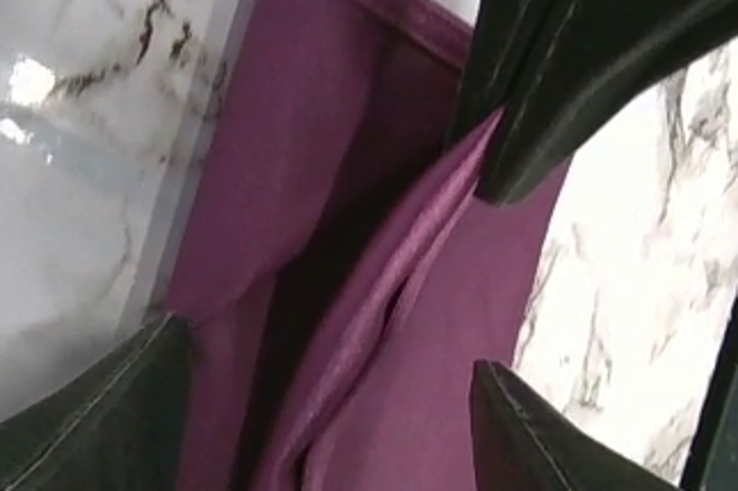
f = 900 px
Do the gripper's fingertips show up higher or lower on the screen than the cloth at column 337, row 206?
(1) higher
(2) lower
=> (2)
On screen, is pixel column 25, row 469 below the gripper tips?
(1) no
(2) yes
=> (2)
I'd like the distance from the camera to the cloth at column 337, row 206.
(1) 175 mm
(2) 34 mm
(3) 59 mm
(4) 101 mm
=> (1)
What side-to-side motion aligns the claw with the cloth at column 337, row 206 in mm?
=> right 1 mm
